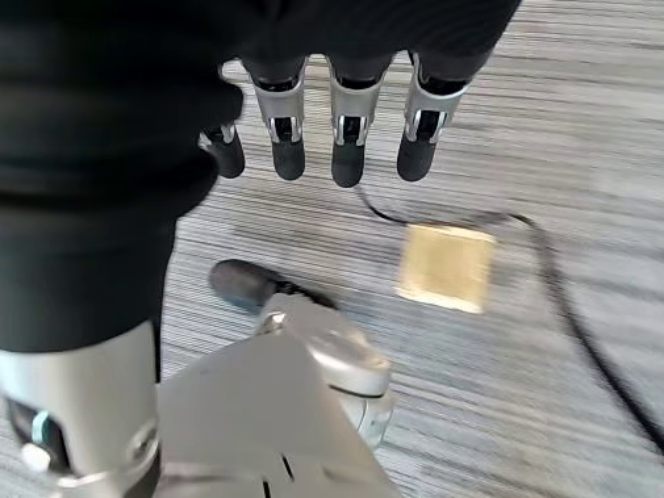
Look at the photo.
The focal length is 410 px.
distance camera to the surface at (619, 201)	54.1 centimeters
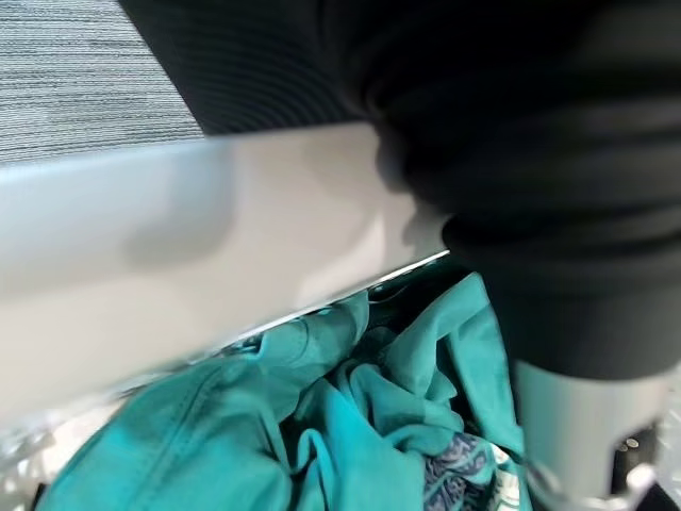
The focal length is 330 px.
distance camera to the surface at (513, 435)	15.2 centimeters
